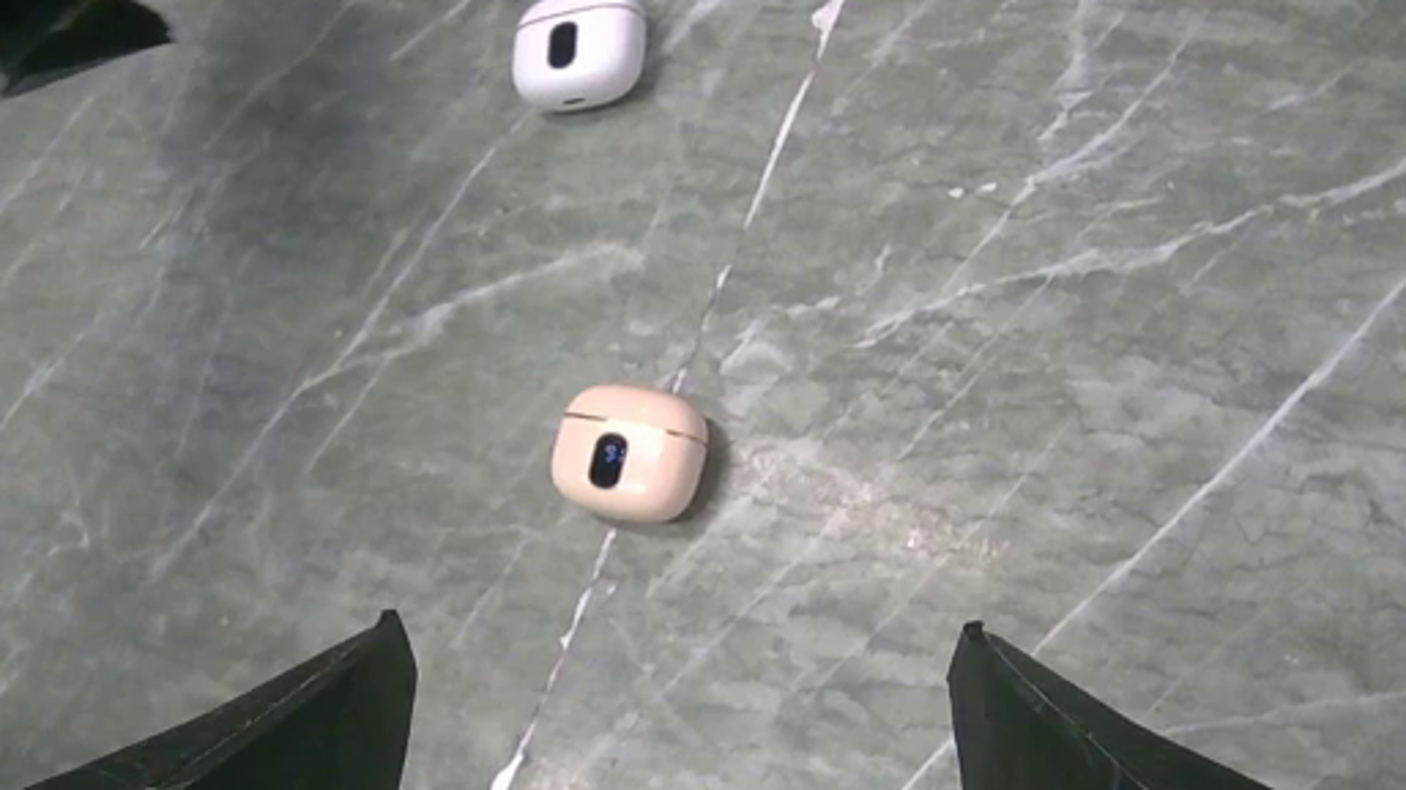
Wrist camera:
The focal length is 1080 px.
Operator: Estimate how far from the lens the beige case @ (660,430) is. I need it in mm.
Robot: 354 mm
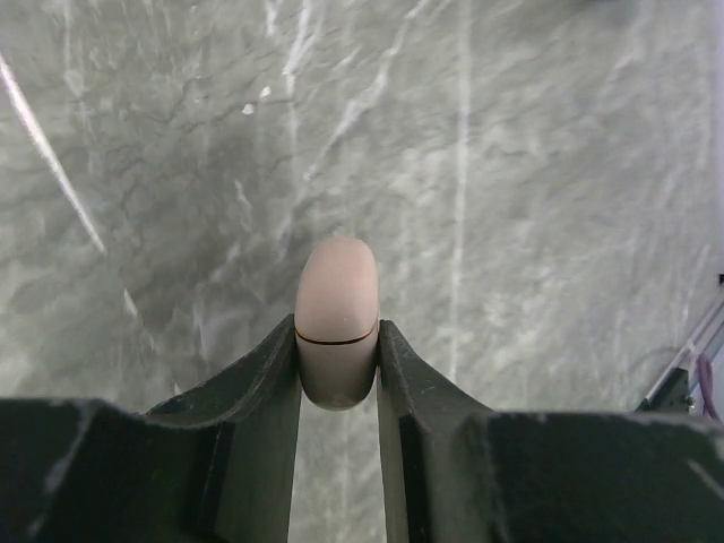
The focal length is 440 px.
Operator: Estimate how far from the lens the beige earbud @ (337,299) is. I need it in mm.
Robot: 115 mm
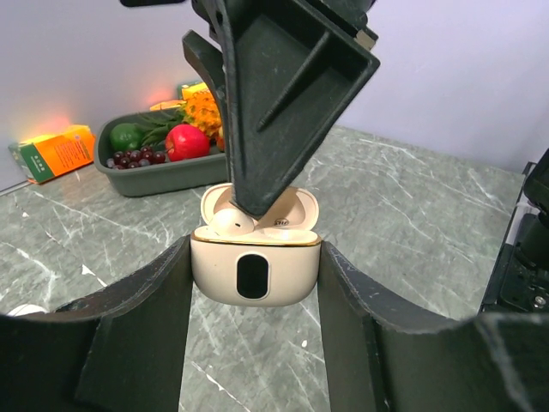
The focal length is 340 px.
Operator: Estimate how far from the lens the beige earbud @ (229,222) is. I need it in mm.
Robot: 135 mm
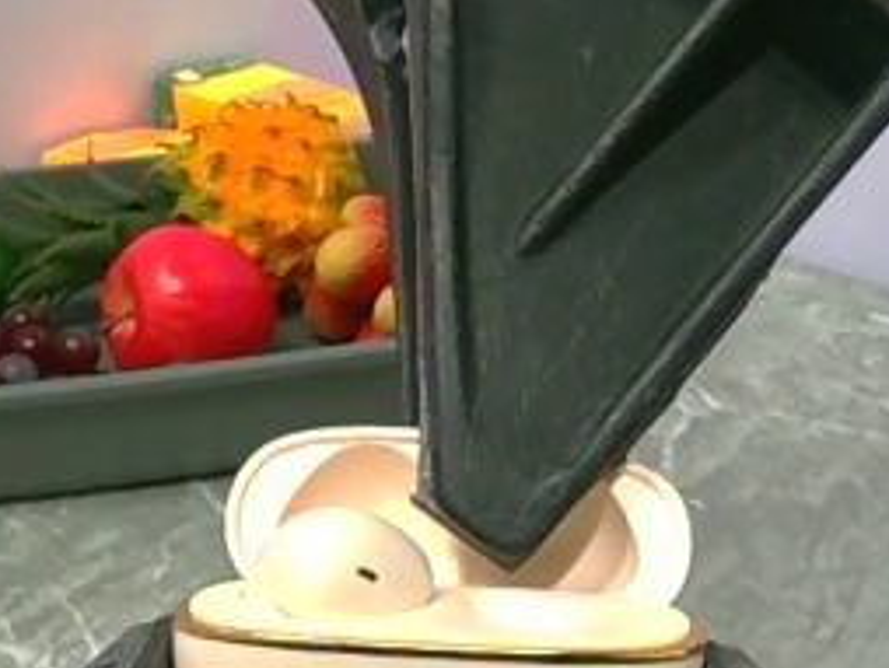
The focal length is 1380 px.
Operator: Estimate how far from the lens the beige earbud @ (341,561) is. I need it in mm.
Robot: 134 mm
